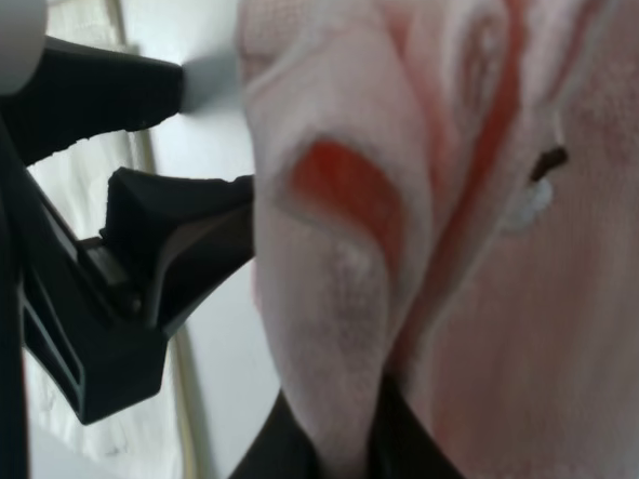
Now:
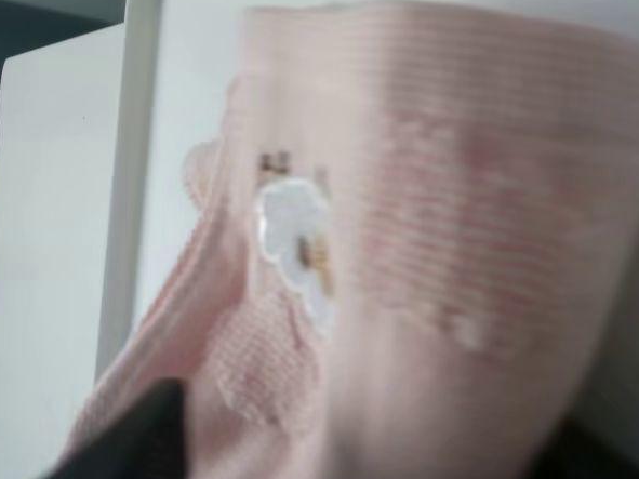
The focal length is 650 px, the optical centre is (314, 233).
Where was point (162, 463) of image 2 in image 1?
on the gripper
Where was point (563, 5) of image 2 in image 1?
out of view
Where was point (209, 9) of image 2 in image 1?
out of view
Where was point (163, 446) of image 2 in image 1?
on the gripper
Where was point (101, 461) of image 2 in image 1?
on the gripper
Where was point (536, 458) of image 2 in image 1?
on the gripper
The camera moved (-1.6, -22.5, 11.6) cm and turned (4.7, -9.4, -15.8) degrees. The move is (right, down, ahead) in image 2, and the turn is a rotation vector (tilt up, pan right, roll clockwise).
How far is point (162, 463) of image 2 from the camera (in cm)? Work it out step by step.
Same point in image 1: it moves with the camera, so can't triangulate
Depth ≈ 10.2 cm
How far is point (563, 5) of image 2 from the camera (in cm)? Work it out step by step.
Same point in image 1: out of view, so can't triangulate
Depth ≈ 12.7 cm
